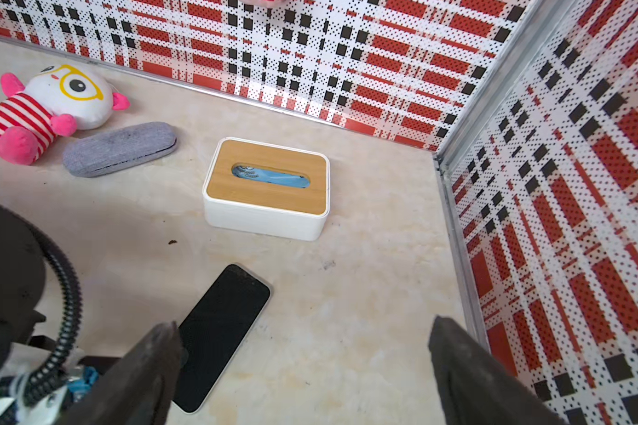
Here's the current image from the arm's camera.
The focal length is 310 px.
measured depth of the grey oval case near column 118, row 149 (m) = 0.473
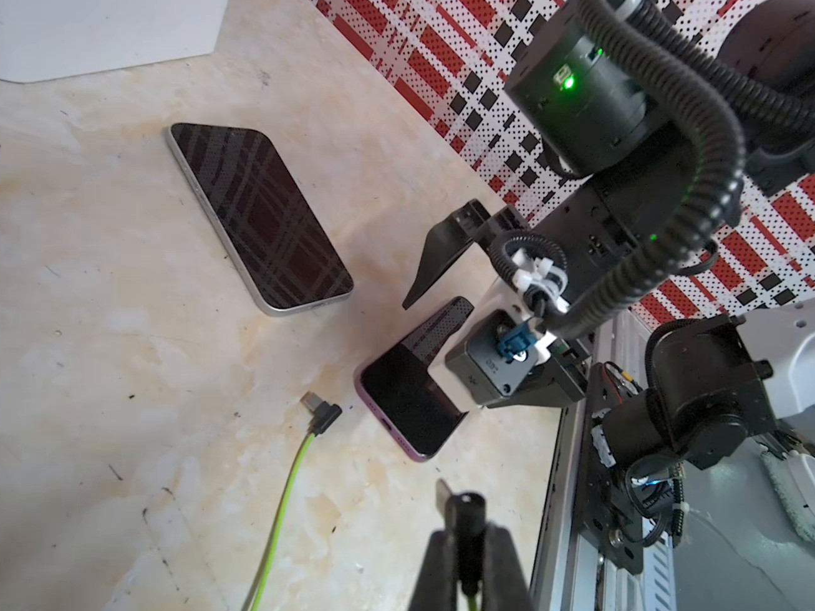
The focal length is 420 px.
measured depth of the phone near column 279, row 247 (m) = 0.286
